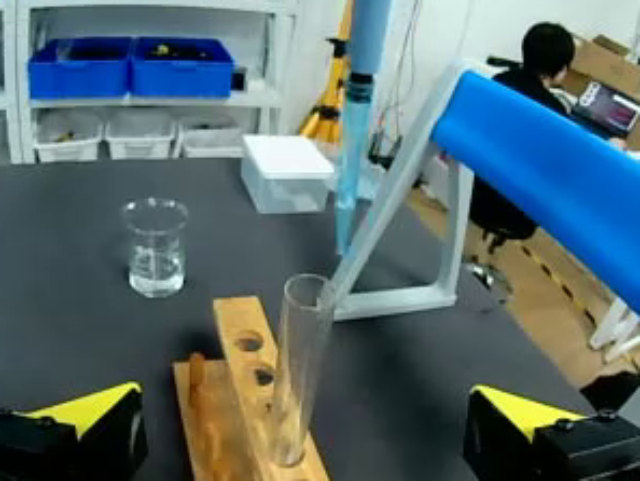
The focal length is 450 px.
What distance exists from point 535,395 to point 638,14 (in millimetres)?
4209

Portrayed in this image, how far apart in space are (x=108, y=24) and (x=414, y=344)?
218.6cm

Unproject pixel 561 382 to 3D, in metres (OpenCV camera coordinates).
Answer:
(0.263, 0.155, 0.429)

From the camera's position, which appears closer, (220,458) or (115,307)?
(220,458)

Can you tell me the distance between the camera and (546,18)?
8.837 feet

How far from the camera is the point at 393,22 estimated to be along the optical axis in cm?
239.7

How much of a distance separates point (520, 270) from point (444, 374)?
1.919m

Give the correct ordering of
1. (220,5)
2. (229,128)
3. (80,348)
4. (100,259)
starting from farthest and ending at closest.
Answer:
(229,128) > (220,5) > (100,259) > (80,348)

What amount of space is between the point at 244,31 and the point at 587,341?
2239mm

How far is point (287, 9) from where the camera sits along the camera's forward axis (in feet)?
5.662

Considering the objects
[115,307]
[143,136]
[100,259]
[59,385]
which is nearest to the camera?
[59,385]

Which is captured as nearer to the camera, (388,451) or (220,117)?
(388,451)

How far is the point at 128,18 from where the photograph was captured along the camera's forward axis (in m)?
1.920

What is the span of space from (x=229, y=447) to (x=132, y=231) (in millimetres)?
221

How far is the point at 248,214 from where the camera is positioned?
613 millimetres

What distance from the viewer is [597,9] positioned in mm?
2779

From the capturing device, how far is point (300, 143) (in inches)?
26.92

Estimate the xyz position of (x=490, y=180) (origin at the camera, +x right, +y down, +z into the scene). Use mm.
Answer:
(123, -43, 310)

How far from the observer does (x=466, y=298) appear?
535 millimetres

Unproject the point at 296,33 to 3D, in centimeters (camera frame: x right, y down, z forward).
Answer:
(-9.9, -89.0, 181.9)

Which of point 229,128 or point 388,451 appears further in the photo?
point 229,128

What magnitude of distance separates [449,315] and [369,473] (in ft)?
0.756

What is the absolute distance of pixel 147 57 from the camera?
1.758m
